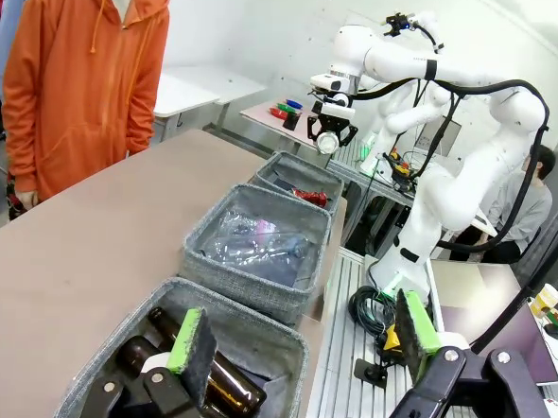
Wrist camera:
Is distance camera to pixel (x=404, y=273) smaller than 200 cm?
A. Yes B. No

A

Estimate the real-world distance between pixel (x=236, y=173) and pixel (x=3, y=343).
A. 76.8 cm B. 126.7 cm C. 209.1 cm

A

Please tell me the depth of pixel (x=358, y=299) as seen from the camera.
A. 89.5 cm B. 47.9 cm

A

